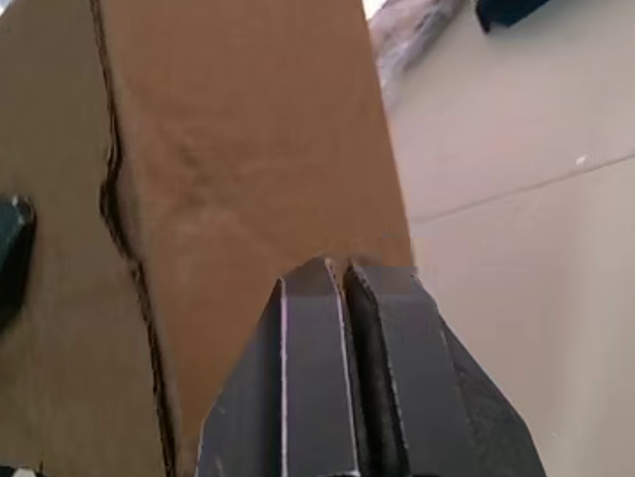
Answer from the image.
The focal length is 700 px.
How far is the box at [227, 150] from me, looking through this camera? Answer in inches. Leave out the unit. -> 4.5
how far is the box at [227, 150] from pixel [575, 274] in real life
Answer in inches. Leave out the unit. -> 8.6
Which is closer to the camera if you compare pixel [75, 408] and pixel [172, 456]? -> pixel [172, 456]
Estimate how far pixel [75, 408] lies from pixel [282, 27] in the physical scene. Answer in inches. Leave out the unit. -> 3.2
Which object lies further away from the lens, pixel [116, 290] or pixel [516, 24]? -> pixel [516, 24]
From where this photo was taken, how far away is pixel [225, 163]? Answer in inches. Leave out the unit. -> 4.4
